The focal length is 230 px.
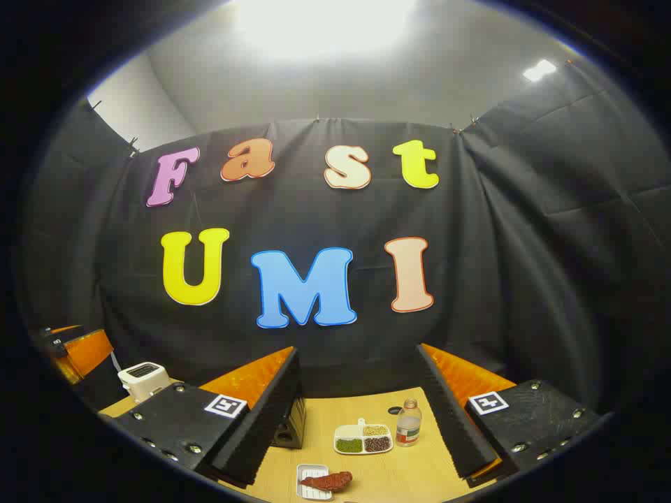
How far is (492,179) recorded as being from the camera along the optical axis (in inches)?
28.37

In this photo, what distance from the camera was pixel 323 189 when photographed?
819 millimetres

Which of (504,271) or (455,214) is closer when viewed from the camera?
(504,271)

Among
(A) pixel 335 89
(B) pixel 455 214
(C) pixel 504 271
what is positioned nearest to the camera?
(C) pixel 504 271

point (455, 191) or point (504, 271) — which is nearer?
point (504, 271)

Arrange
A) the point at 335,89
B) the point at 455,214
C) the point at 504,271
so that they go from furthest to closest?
the point at 335,89 → the point at 455,214 → the point at 504,271

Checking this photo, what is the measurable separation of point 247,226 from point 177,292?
39.9 centimetres

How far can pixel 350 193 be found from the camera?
82.4 cm

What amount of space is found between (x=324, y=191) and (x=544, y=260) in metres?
0.826

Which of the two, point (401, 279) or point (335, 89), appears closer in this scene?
point (401, 279)

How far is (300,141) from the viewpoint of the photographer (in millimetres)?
858

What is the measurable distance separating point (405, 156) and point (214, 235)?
2.801ft

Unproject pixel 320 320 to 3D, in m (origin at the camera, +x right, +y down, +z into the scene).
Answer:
(-0.054, 0.266, 0.734)

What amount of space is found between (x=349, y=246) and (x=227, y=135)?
0.811 meters

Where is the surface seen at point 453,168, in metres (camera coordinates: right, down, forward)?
(0.526, -0.434, 0.854)

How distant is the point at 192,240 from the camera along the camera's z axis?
2.358 feet

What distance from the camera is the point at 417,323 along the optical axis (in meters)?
0.728

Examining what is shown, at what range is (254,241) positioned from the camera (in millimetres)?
761

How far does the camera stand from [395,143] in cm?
89.3

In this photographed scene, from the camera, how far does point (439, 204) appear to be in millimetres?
818

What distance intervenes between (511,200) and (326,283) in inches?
30.69

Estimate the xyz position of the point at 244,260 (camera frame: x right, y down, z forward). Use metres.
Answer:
(-0.320, 0.036, 0.746)

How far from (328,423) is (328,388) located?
183 millimetres
